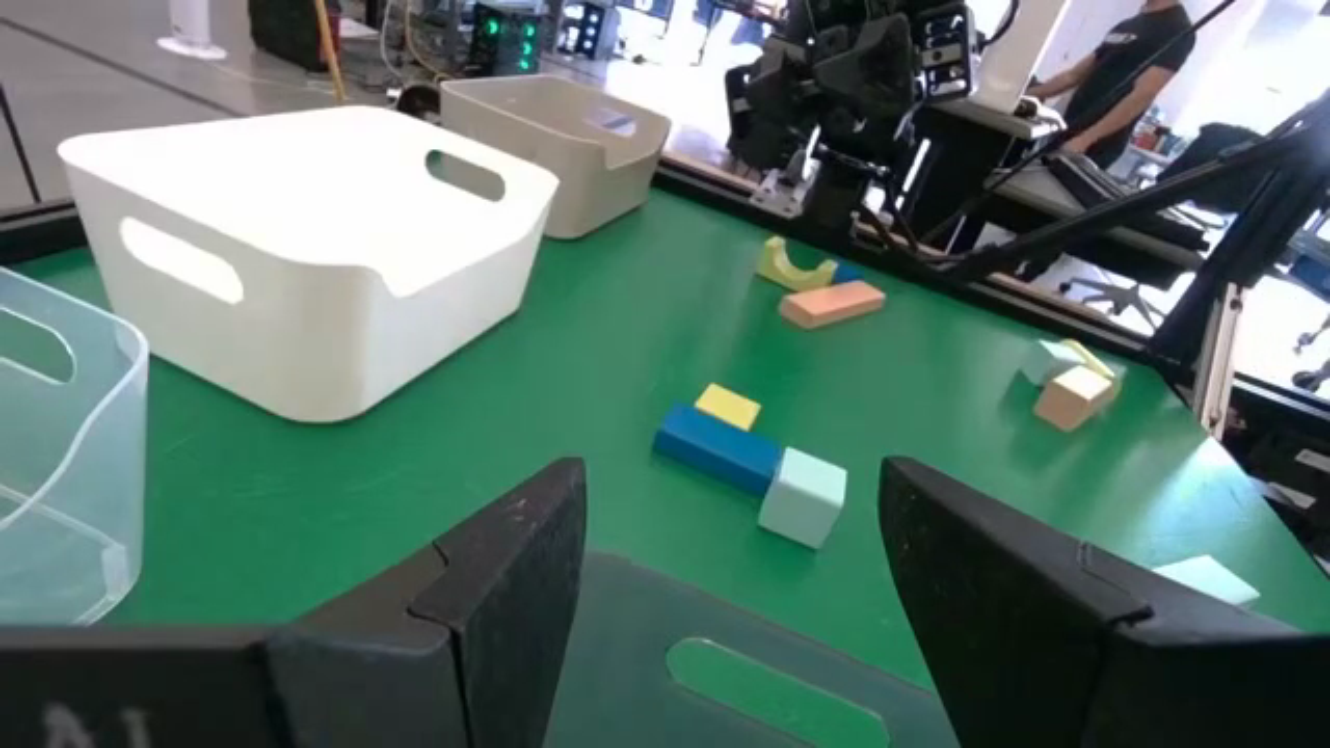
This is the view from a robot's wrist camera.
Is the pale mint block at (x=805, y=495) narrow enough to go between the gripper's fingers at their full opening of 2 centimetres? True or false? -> false
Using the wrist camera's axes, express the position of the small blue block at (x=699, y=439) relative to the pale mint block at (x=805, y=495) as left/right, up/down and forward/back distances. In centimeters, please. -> left: 4.5 centimetres; up: 2.2 centimetres; forward: 3.4 centimetres
